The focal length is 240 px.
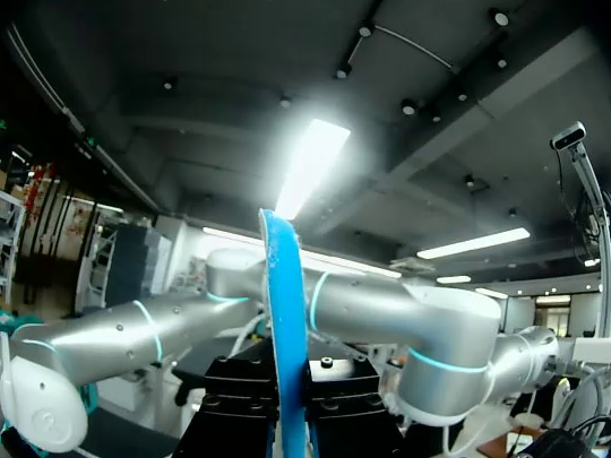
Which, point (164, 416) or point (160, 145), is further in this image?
point (160, 145)

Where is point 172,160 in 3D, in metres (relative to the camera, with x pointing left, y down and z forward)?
(2.207, -1.219, 3.478)

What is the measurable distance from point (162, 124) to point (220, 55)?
131.2cm

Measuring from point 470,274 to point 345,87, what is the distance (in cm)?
522.2

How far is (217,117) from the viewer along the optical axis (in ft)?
8.087

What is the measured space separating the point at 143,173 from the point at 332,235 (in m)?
3.654

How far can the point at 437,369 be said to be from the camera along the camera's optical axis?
22.5cm

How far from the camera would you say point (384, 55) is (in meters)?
1.524

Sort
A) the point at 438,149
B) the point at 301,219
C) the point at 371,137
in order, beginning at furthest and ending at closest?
the point at 301,219, the point at 371,137, the point at 438,149

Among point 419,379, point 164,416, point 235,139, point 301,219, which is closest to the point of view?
point 419,379

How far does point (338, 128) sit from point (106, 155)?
130.52 inches

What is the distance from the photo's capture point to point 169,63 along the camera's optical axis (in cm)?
178.6

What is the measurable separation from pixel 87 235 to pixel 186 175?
221.0 cm

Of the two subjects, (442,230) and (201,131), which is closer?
(201,131)

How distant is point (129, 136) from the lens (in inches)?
104.01

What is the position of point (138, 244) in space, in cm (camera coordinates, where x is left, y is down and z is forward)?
(130.3, 9.6, 154.4)

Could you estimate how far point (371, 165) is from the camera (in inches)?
110.20

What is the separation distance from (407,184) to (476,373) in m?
2.873

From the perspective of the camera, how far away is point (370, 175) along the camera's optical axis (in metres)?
2.795

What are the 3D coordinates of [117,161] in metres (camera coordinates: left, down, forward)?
(2.897, -1.157, 2.776)

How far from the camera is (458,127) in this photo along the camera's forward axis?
58.27 inches

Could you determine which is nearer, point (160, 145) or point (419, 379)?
point (419, 379)

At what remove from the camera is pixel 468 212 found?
2849mm
